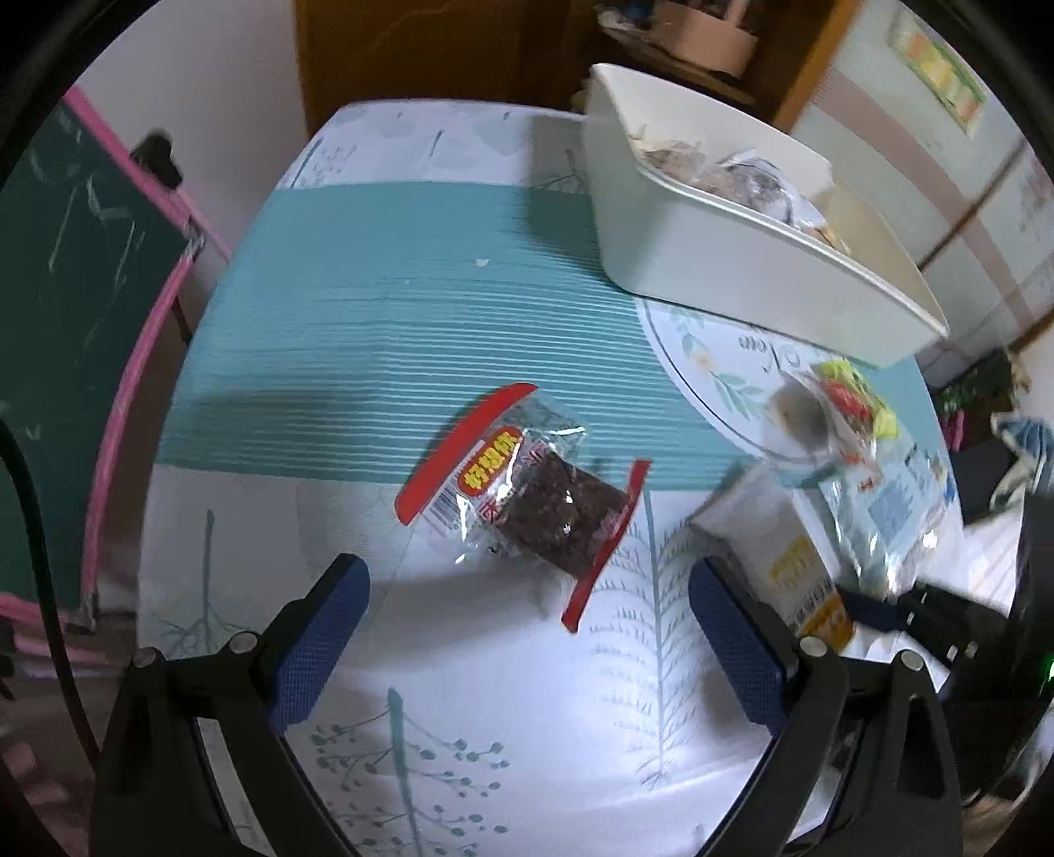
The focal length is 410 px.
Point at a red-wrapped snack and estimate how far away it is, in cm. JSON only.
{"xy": [502, 474], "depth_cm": 16.0}
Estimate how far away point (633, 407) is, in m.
0.20
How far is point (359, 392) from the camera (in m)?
0.18
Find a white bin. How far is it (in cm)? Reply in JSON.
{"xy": [675, 242], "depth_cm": 18.0}
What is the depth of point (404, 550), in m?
0.16
